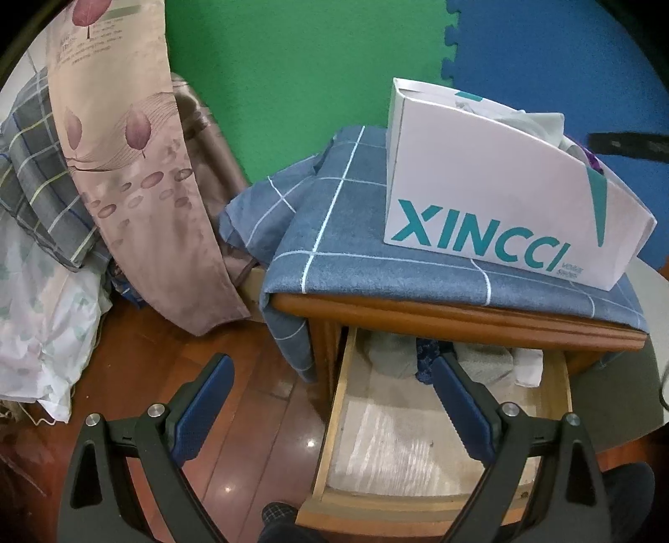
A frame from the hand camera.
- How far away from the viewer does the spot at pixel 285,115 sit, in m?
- Seen from the camera, the spot at pixel 285,115 lies at a depth of 0.467m.
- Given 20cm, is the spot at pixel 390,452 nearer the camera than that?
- No
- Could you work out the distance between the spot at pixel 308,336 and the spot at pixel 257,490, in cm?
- The distance from the spot at pixel 308,336 to the spot at pixel 257,490 is 44.7cm.
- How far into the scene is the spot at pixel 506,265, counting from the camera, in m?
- In this image, the depth of the spot at pixel 506,265 is roughly 0.187m.
